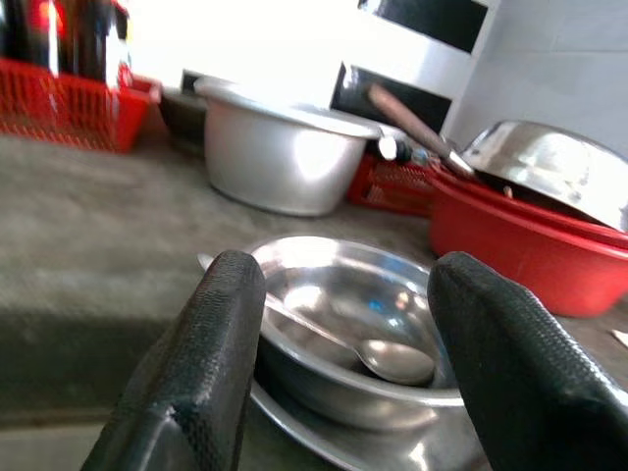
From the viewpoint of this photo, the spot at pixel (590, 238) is 36.1 cm away.
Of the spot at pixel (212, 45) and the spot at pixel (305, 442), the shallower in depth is the spot at pixel (305, 442).
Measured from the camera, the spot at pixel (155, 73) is 68.9 cm away.
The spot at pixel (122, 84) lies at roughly 50.3 cm from the camera.
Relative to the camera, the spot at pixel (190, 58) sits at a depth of 69.6 cm.
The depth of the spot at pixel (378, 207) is 63.7 cm.
